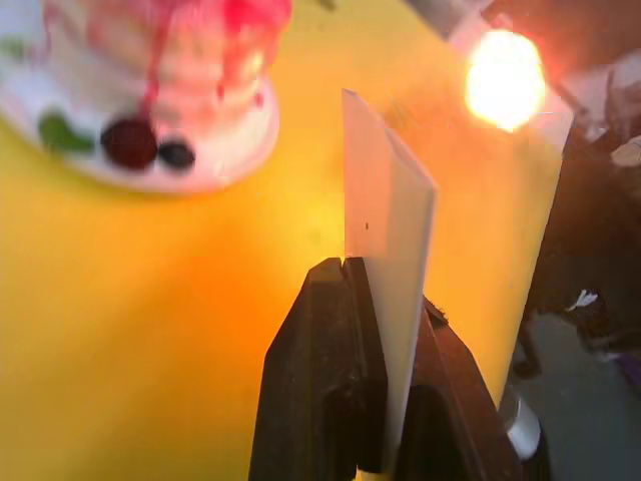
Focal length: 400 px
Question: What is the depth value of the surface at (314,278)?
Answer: 7.8 centimetres

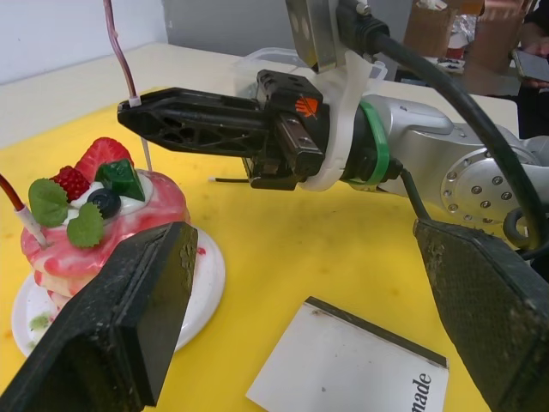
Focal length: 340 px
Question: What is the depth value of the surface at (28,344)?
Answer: 18.4 centimetres

